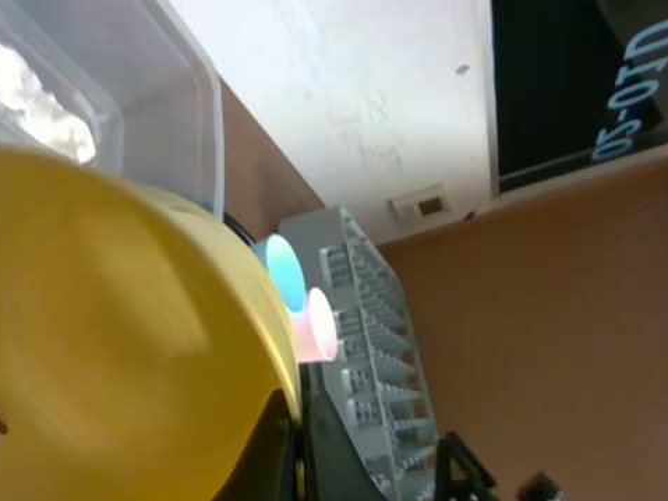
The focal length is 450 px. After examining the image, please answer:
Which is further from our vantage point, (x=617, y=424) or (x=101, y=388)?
(x=617, y=424)

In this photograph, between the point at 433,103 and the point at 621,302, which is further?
the point at 621,302

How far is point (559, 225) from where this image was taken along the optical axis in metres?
1.14

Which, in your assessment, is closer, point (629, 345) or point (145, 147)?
point (145, 147)

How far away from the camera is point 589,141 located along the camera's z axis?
1025 millimetres

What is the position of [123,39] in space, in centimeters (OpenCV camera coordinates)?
(-15.3, -15.3, 31.8)

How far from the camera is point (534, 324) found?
1.06 m

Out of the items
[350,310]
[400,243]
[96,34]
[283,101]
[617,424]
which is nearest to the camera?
[96,34]

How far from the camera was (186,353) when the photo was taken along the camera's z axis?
0.13 metres

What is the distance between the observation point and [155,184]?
32.0cm

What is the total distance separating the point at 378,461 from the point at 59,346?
506mm

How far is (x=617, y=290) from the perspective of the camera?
41.49 inches

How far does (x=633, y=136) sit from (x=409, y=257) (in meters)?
0.57

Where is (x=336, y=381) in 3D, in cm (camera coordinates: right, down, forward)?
(0.3, 17.3, 59.9)

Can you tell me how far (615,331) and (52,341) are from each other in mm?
1143

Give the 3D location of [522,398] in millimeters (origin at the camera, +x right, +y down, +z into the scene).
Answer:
(407, 321, 1007)

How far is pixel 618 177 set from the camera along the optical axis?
3.794 feet

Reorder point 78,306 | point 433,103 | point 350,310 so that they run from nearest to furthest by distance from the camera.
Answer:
1. point 78,306
2. point 350,310
3. point 433,103

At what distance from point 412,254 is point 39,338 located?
1134 mm

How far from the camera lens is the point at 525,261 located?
113.1cm

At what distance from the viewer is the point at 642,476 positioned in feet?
2.97

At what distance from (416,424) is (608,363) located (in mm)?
463

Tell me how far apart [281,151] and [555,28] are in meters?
0.48
